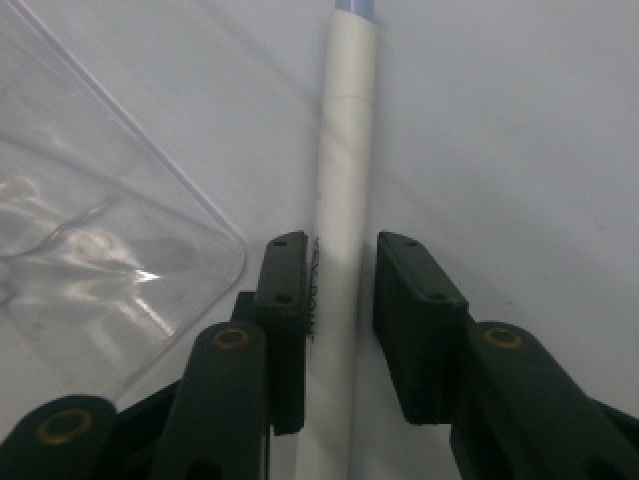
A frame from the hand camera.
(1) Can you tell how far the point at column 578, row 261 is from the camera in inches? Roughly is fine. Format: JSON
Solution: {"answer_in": 4}
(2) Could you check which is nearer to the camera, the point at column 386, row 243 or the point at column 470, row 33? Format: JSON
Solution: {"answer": "point at column 386, row 243"}
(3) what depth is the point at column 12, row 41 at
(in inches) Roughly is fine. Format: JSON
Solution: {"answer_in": 5}
